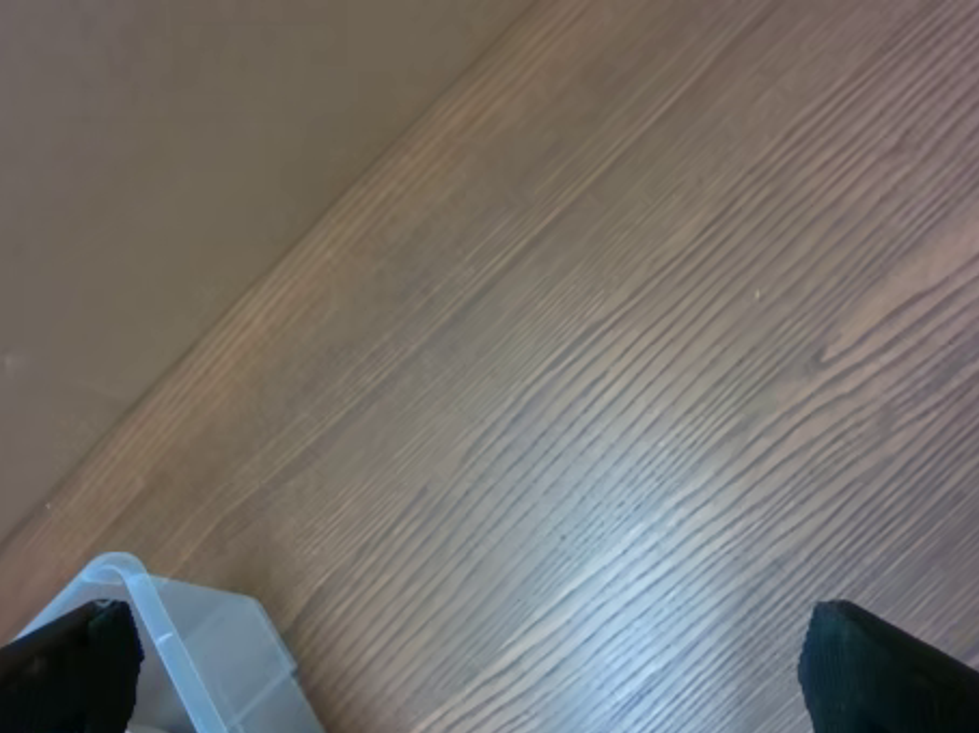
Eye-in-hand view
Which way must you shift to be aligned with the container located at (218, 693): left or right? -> left
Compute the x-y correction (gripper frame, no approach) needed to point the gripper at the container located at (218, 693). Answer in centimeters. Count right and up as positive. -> (-13.6, -24.6)
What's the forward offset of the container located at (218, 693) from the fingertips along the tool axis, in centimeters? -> 20.9
